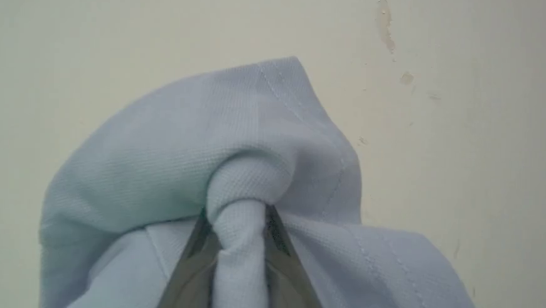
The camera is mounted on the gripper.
The z-distance from the camera to the surface at <316, 13> is 45.8 cm.
Seen from the camera, the surface at <487, 292> lies at a depth of 44.1 cm.
Along the camera's viewing axis, the surface at <12, 195> is 43.6 cm out.
The surface at <436, 146> has a depth from the camera of 44.8 cm.
From the viewpoint of this photo, the surface at <535, 153> is 44.3 cm away.
The distance between the lens and the surface at <482, 169> is 43.9 cm.
The surface at <462, 257> sits 43.6 cm from the camera.
